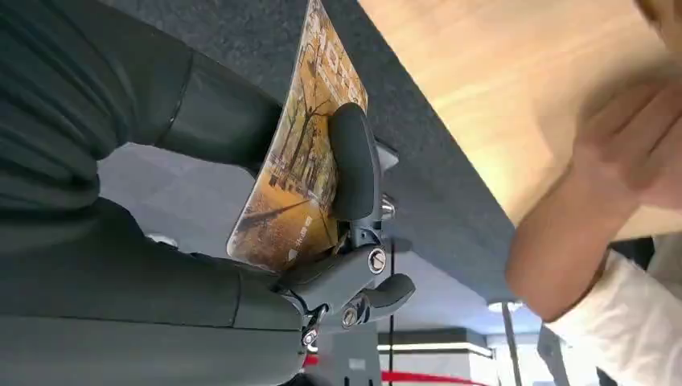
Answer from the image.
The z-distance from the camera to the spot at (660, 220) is 39 cm.
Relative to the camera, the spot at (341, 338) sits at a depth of 110 cm.
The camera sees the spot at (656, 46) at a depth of 21 cm.
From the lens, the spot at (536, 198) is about 39 cm away.
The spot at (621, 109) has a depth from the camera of 24 cm.
